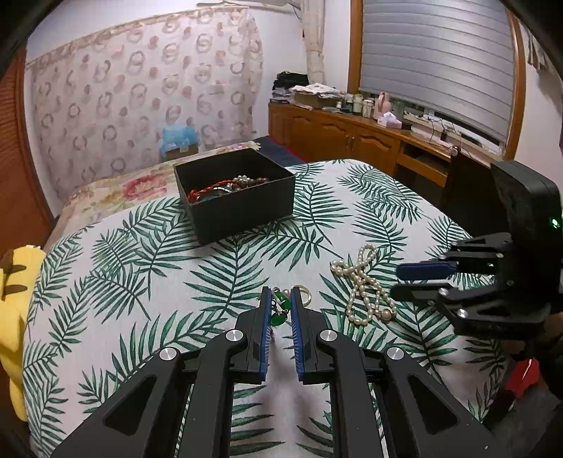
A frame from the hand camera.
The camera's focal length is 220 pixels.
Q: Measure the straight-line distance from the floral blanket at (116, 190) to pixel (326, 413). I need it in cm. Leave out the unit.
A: 130.9
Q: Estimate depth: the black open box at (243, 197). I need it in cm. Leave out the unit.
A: 22.5
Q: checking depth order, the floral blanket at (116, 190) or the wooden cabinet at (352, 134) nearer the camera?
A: floral blanket
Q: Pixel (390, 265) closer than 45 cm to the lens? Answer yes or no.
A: Yes.
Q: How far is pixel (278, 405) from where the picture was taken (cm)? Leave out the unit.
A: 11.9
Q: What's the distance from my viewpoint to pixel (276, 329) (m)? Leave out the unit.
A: 0.167
